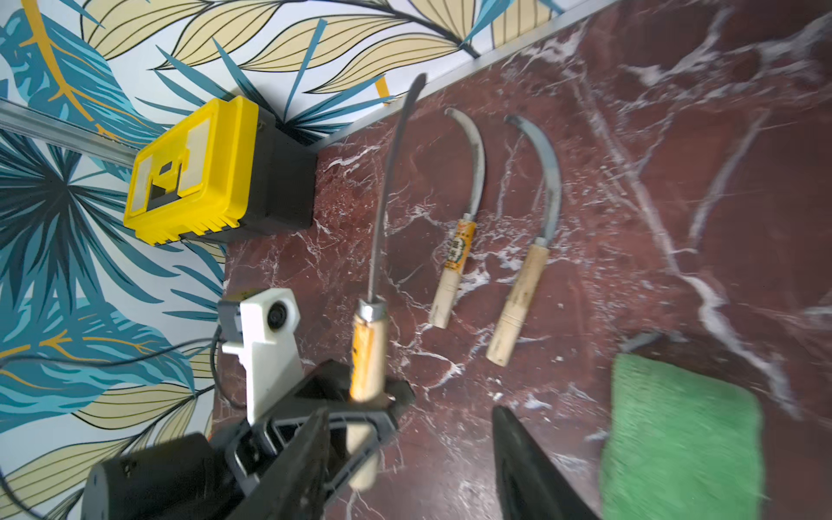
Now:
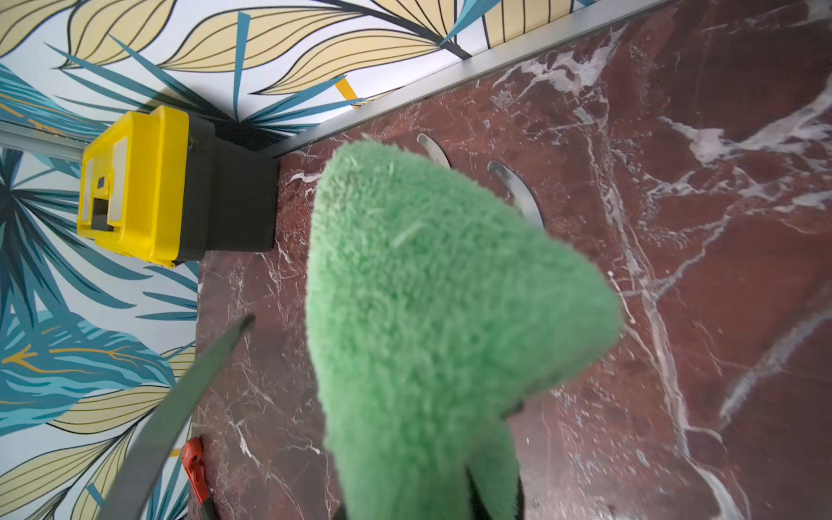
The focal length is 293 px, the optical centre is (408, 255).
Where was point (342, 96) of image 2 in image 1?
[377, 94]
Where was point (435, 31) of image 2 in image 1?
[457, 35]
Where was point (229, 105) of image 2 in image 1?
[282, 105]
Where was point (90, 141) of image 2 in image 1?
[145, 144]
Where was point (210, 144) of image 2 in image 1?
[272, 129]
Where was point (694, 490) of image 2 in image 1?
[685, 293]
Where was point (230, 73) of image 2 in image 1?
[295, 72]
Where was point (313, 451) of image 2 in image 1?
hidden
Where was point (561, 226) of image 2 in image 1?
[564, 145]
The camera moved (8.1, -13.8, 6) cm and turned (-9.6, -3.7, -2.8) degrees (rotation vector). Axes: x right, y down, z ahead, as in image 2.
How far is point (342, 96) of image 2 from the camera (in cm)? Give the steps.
Match in image 1: (377, 94)
Lens distortion: small, but non-square pixels can throw off triangulation
Estimated depth ≈ 38.7 cm
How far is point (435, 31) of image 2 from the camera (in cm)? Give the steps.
Match in image 1: (457, 35)
Lens distortion: small, but non-square pixels can throw off triangulation
Estimated depth ≈ 28.3 cm
